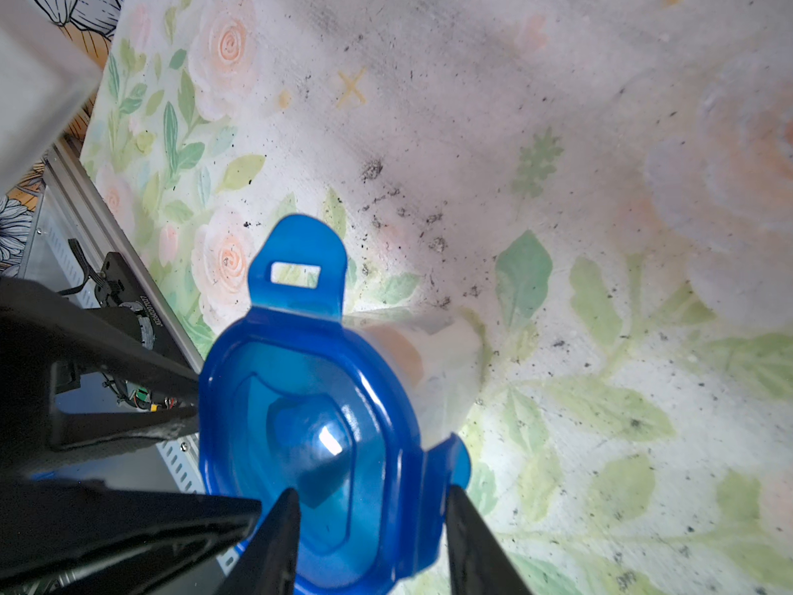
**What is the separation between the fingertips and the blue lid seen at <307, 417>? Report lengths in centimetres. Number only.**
3.1

